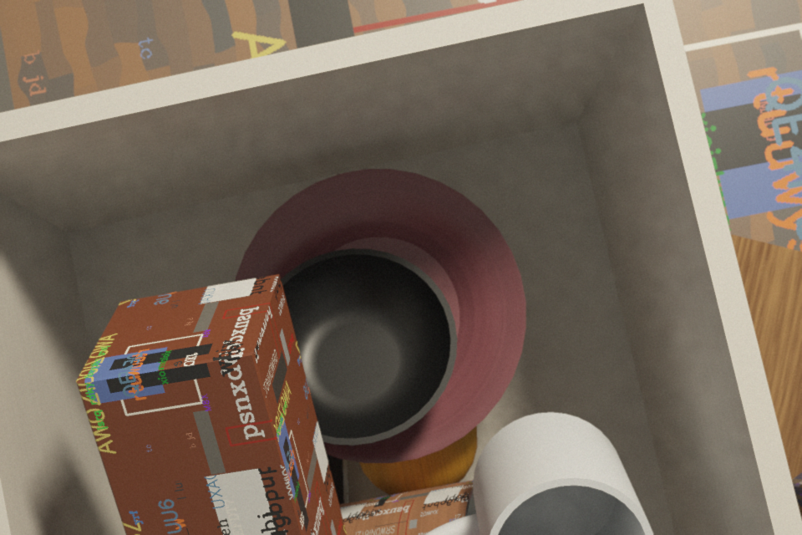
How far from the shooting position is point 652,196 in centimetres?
63.0

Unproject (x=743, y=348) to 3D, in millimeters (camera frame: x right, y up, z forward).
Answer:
(129, -30, 552)

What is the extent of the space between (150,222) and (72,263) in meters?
0.046

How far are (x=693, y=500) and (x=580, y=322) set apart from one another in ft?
0.407

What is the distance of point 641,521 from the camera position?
0.570m

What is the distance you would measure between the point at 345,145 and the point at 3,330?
196 mm

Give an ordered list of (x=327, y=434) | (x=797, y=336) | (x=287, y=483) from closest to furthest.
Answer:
(x=287, y=483) → (x=327, y=434) → (x=797, y=336)

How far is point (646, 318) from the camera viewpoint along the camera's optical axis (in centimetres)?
70.7

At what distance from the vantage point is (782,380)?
0.771 m

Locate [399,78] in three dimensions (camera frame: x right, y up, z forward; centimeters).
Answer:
(-0.1, 7.8, 60.1)

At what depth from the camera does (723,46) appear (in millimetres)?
793

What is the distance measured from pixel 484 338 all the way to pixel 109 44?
268mm

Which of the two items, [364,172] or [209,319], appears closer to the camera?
[209,319]

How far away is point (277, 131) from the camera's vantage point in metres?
0.649

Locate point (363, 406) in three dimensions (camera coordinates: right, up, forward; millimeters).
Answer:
(-17, -65, 683)

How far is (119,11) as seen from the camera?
0.794 metres

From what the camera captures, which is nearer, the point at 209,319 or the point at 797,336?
the point at 209,319

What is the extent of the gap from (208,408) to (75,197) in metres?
0.204

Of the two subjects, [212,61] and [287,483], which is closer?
[287,483]

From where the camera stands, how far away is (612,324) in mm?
771

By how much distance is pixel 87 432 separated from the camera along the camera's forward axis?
0.717 m

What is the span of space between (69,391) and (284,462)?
199 mm

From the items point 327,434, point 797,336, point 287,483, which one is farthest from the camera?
point 797,336
